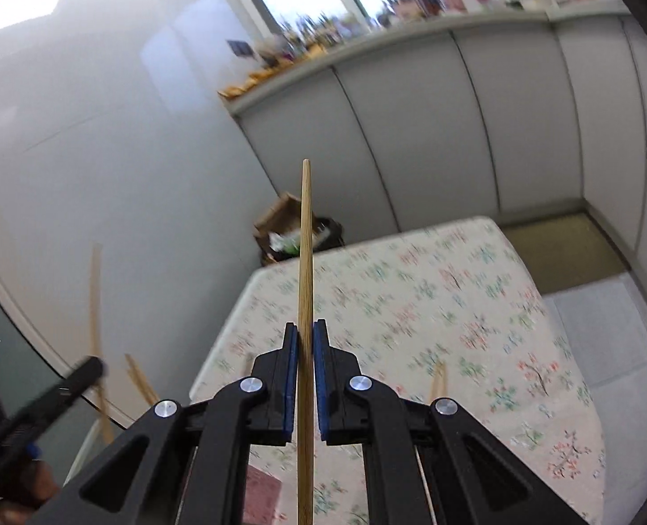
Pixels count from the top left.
* **sensor-to-spot at <195, 58> distance:** 0.703 m
* **sensor-to-spot at <507, 394> distance:** 0.234 m
* **sensor-to-spot at <337, 192> distance:** 0.974 m
* **sensor-to-spot at <334, 355> distance:** 0.095 m
* **sensor-to-spot at <315, 163> distance:** 0.925 m
* **sensor-to-spot at <230, 332> distance:** 0.530 m
* **dist the spot at <383, 78> to the spot at <230, 332>:** 0.814 m
* **the spot at <383, 78> distance to camera:** 0.687 m
